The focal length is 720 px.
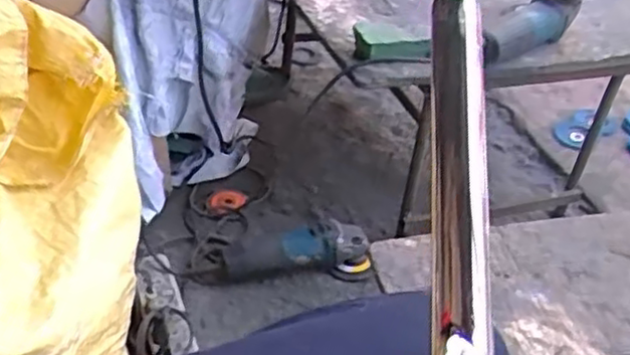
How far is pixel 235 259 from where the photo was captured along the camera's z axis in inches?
48.23

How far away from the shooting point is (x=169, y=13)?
1215 millimetres

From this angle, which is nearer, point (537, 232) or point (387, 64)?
point (537, 232)

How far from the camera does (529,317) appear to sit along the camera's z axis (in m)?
0.61

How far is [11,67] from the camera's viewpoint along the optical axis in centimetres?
97.9

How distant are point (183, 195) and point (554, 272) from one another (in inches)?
34.39

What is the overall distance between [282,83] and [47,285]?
3.061 feet

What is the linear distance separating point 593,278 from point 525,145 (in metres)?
0.98

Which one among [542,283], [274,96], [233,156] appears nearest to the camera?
[542,283]

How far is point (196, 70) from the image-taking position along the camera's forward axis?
1.29m

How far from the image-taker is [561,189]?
1.39 meters

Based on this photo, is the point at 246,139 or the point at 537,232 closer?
the point at 537,232

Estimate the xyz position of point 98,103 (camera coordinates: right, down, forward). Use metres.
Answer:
(-0.302, -0.104, 1.016)

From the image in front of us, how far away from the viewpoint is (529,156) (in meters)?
1.57

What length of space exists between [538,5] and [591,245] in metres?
0.57

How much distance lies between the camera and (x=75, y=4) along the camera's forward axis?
112.8cm

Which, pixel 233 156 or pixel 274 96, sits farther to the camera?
pixel 274 96

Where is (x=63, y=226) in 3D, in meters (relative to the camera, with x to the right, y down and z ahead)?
(-0.340, 0.067, 0.980)

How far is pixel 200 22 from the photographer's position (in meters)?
1.25

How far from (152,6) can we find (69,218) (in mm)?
410

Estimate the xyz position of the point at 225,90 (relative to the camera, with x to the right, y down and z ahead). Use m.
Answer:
(-0.164, -0.160, 1.326)

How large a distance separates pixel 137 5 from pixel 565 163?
0.91 metres

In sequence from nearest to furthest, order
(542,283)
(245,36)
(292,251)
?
(542,283) < (292,251) < (245,36)
